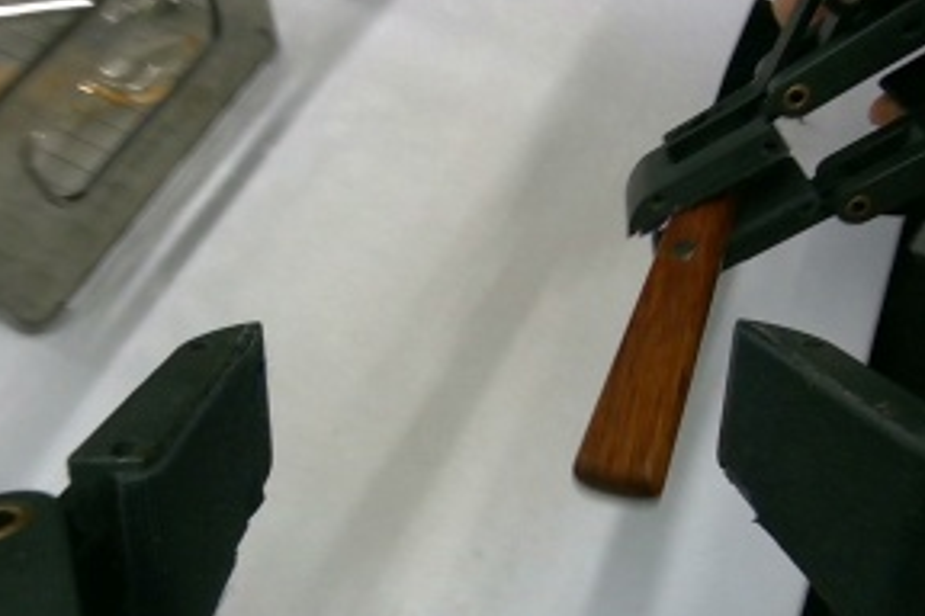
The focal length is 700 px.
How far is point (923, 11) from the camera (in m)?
0.134
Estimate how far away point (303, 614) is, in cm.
19.5
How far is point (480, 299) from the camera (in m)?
0.237
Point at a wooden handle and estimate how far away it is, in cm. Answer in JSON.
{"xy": [640, 409], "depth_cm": 13.9}
